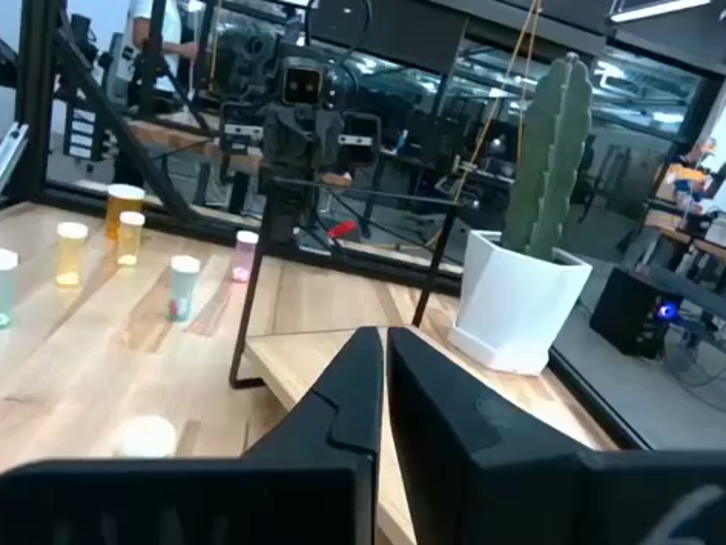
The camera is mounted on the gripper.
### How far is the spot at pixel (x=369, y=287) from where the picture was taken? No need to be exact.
0.73m.

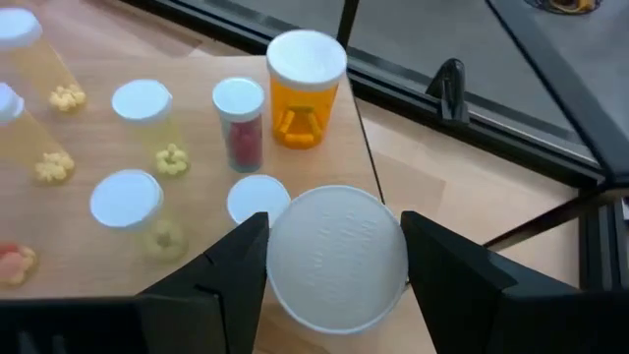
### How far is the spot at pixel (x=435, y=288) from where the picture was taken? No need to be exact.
0.08m.

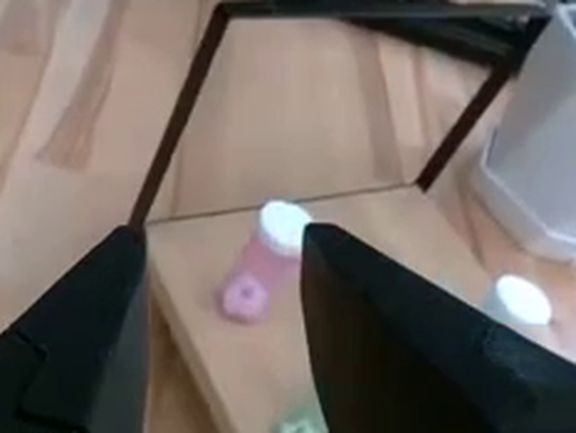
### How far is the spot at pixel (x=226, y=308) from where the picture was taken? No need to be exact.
0.38m.

